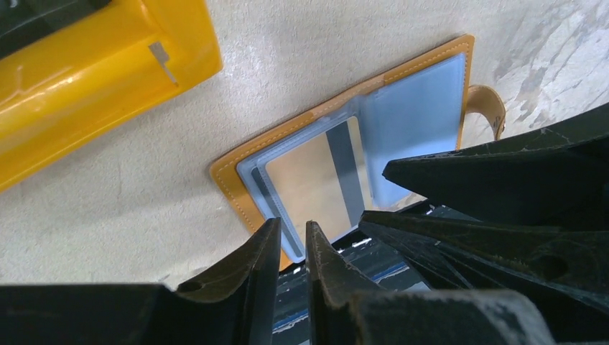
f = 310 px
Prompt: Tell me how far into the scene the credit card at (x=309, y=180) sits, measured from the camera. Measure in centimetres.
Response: 17.4 centimetres

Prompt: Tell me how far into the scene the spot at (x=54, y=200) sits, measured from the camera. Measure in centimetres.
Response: 12.6 centimetres

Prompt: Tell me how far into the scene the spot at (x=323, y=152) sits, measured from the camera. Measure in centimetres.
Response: 16.6 centimetres

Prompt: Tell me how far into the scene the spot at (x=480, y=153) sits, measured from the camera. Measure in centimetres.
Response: 13.6 centimetres

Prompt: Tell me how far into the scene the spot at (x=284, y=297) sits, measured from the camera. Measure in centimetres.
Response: 24.1 centimetres

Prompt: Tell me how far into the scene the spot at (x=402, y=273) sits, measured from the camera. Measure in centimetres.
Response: 30.3 centimetres

